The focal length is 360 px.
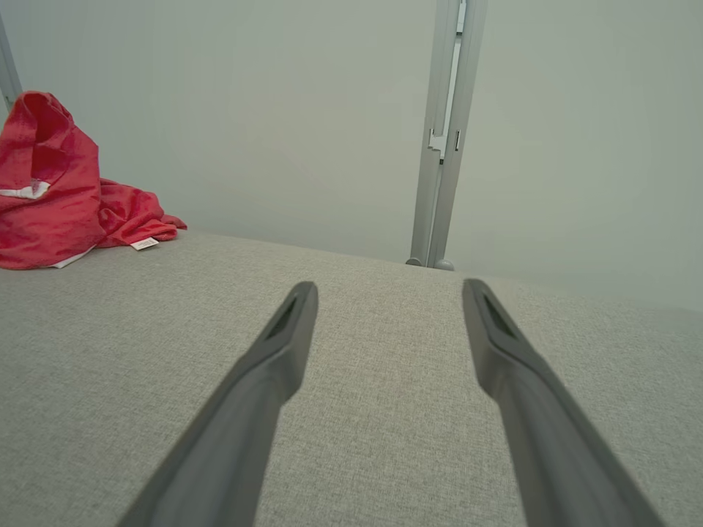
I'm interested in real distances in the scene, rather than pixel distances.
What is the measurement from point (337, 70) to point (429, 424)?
0.626 meters

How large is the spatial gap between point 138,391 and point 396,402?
18.4 cm

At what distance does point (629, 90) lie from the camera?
0.538 metres

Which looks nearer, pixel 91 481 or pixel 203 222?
pixel 91 481

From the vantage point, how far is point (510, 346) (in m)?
0.080

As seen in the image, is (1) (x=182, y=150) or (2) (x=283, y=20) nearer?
(2) (x=283, y=20)

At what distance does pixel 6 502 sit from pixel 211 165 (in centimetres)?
72.4

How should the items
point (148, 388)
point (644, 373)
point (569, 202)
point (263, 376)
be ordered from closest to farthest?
1. point (263, 376)
2. point (148, 388)
3. point (644, 373)
4. point (569, 202)

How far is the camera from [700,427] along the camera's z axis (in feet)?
0.803

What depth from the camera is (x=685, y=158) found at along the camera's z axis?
0.548 meters

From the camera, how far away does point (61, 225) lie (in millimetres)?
427

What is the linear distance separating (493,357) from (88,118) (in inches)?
42.46

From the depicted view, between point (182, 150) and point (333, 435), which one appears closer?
point (333, 435)

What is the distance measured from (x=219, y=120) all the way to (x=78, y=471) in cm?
70.7

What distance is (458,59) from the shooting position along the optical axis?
60.2 cm

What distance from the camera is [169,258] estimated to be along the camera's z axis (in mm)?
451

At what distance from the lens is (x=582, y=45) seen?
1.754 feet

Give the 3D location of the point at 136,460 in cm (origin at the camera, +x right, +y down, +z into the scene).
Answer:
(-12.9, 11.8, 22.1)

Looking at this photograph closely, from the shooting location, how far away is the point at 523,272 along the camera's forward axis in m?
0.716

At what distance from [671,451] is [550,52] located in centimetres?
58.2

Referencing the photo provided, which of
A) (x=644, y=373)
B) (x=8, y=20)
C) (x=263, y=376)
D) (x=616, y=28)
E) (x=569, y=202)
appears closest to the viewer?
(x=263, y=376)

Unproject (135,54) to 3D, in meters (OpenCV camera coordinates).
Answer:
(-0.449, -0.434, 0.763)

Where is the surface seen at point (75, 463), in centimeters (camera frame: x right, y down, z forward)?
(-16.4, 11.9, 21.9)
